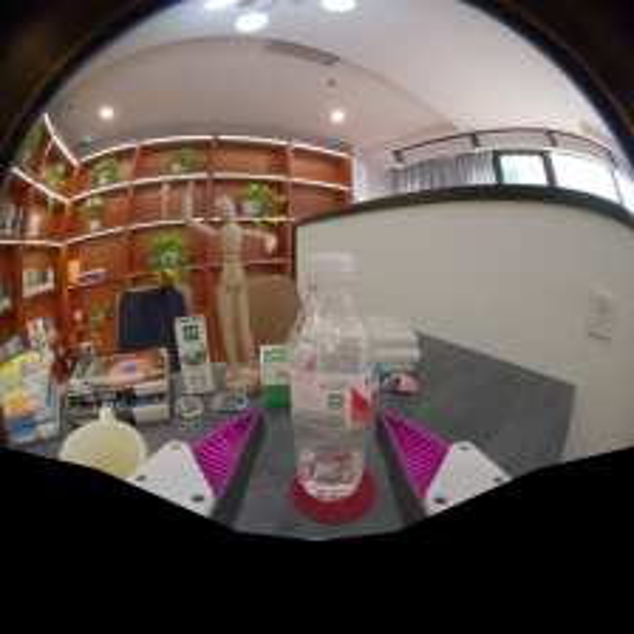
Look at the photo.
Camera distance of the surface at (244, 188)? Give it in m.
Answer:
2.150m.
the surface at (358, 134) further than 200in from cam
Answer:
No.
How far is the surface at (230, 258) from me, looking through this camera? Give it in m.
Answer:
0.367m.
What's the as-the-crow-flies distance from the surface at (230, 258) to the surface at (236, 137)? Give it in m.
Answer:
2.299m.
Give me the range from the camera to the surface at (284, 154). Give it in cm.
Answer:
217.8cm.
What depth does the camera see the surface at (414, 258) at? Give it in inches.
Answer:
27.0in.
